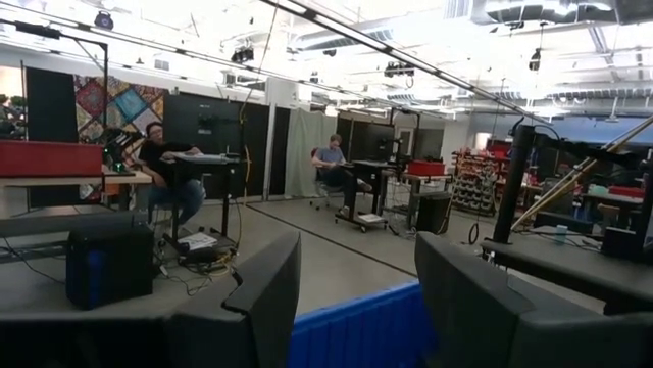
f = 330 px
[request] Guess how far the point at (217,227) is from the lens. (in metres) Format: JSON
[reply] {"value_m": 3.96}
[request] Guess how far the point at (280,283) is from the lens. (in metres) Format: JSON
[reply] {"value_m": 0.08}
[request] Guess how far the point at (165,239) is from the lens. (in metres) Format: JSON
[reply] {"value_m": 3.35}
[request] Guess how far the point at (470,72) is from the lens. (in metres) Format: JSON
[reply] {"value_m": 5.17}
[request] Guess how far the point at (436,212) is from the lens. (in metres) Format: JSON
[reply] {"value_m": 4.61}
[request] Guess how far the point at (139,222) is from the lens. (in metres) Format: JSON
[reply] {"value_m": 2.52}
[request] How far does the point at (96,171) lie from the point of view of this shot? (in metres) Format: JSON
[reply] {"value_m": 2.32}
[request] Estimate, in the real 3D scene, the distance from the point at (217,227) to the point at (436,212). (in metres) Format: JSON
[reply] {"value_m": 2.91}
